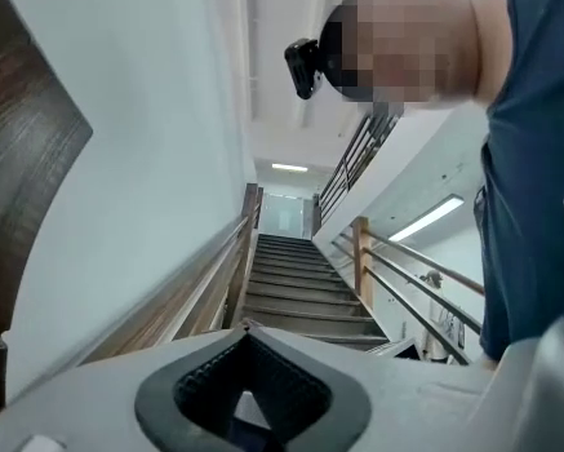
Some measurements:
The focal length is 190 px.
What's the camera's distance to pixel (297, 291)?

210 centimetres

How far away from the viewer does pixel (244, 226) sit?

211 centimetres

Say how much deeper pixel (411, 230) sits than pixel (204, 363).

230 centimetres

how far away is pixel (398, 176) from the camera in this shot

167 centimetres

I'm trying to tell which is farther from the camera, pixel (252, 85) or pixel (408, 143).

pixel (252, 85)

